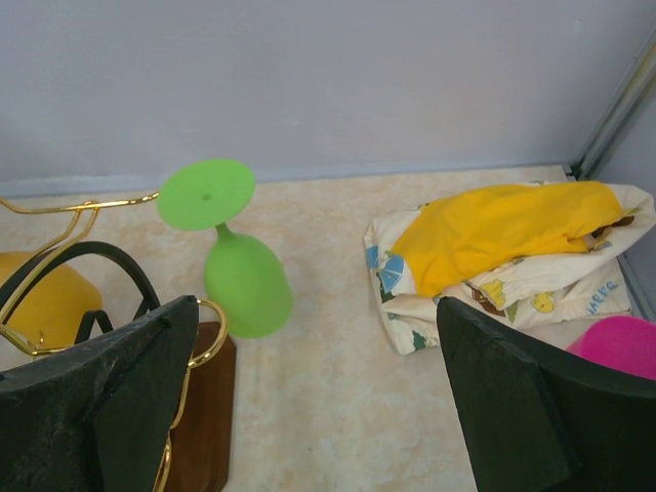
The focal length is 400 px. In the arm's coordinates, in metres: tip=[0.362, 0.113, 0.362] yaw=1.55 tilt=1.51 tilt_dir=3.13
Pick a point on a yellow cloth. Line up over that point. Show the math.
Yellow cloth: pixel (465, 235)
Spot straight below the gripper: (346, 461)
Offset right in the picture: about 0.160 m
Offset up in the picture: about 0.246 m
Picture right, in the arm's axes = (cos(yaw), sin(yaw)) = (cos(1.55), sin(1.55)) = (0.021, 1.000)
Picture up, in the arm's axes = (-sin(yaw), cos(yaw)) = (-1.000, 0.021)
Move = offset right * picture right + offset up * picture up = 0.160 * (0.021, 1.000) + 0.246 * (-1.000, 0.021) = (-0.243, 0.165) m
Target = tip + move = (0.362, 0.113) + (-0.243, 0.165) = (0.119, 0.278) m
Distance to move = sqrt((-0.243)^2 + 0.165^2) = 0.294 m
Lined up already (within 0.02 m)? 0.294 >= 0.02, so no
